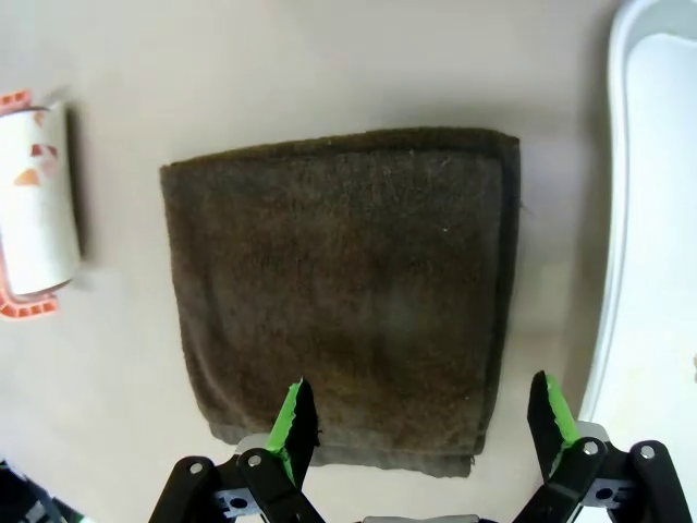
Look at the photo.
<question>From this vantage point, how far off is pixel x=613, y=266, in mm? A rough figure will do.</question>
<answer>125mm</answer>
<question>Tell me the distance from the viewpoint to pixel x=370, y=99. (Unit: mm) A rough figure will do.</question>
<answer>155mm</answer>
<question>Find the distance between pixel x=589, y=74 and the camera. (Unit: mm) A rough figure will do.</question>
<answer>126mm</answer>
